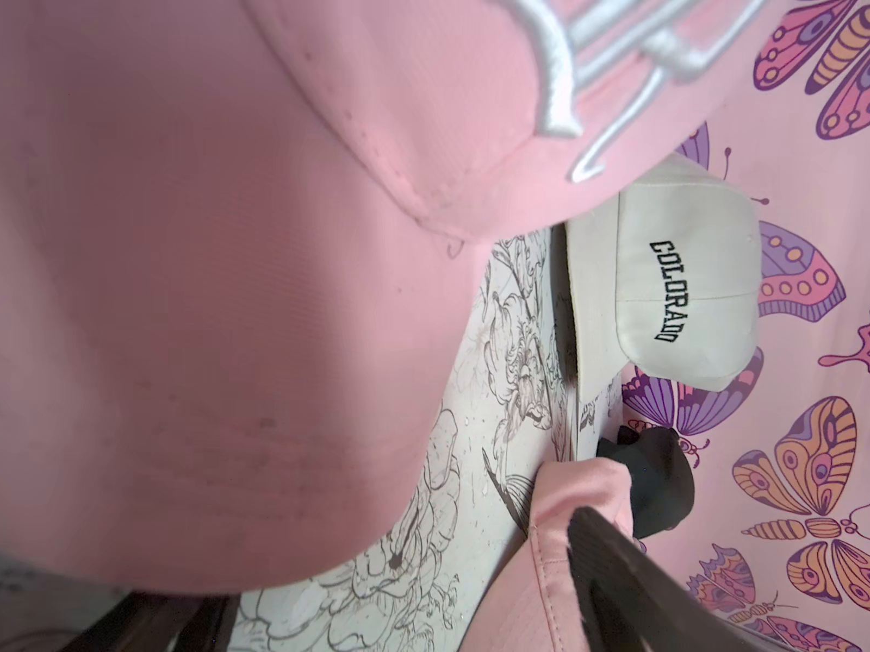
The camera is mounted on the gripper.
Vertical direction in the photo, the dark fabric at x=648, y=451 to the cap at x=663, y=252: up.
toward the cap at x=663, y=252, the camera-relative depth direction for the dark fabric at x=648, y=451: closer
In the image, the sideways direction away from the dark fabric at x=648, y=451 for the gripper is left.
